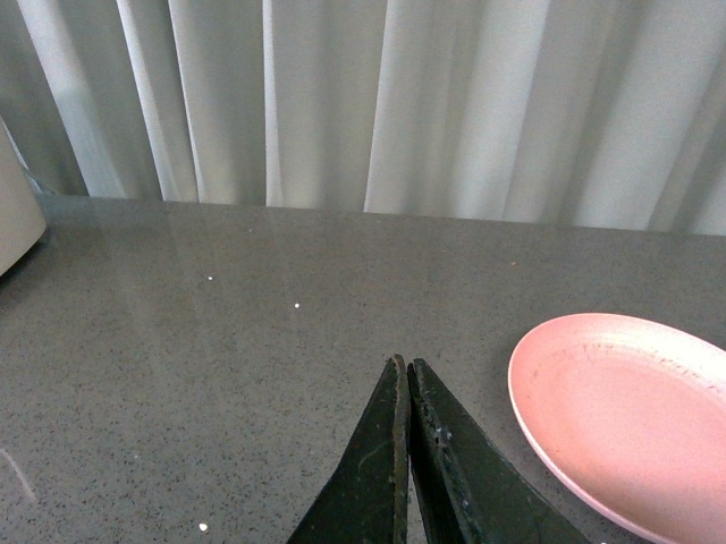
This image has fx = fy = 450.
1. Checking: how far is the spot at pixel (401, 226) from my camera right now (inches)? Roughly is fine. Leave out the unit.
27
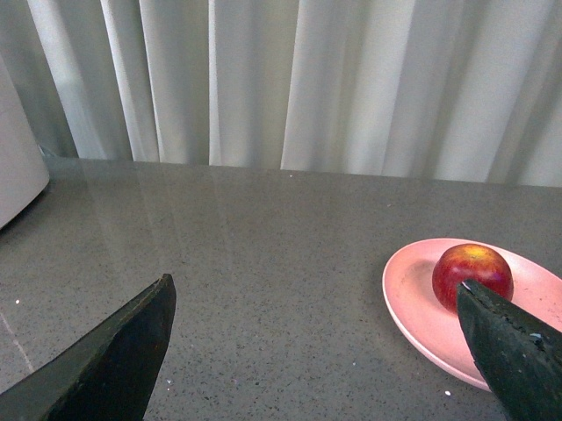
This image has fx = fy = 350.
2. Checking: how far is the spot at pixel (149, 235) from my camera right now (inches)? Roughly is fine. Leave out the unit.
21
